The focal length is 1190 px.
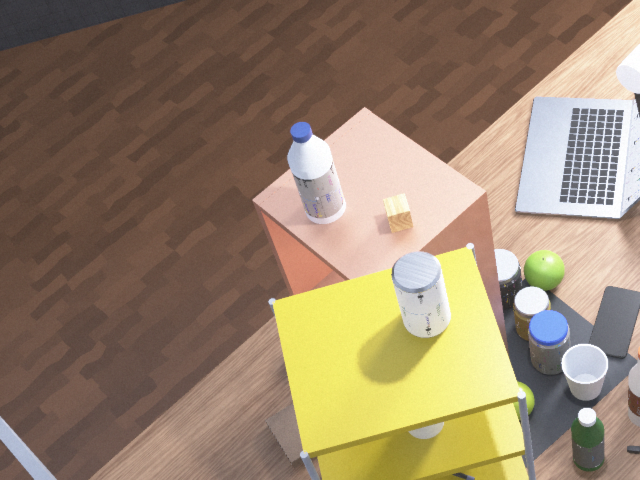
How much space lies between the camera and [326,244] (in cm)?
184.2

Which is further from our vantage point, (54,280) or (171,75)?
(171,75)

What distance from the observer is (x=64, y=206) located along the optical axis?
3980mm

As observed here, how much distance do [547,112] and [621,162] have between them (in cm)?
21.7

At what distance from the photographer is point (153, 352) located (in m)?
3.567

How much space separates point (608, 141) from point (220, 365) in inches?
38.07

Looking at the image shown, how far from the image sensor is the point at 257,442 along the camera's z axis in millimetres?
2343

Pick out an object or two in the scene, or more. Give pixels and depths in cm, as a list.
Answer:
- jar (548, 341): 220.5 cm
- phone (616, 321): 233.2 cm

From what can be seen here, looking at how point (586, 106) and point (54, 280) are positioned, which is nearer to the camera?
point (586, 106)

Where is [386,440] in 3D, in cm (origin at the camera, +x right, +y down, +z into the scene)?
(9.7, 29.3, 173.6)

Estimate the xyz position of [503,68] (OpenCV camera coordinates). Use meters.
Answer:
(0.610, -0.570, 3.952)

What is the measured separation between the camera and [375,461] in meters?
1.720

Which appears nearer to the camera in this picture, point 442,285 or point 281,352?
point 442,285

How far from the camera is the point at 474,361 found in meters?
1.599

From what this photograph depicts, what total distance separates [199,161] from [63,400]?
0.935 m

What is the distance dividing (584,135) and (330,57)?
5.492 feet

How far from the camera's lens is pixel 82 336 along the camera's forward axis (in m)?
3.653

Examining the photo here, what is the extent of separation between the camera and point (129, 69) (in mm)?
4305
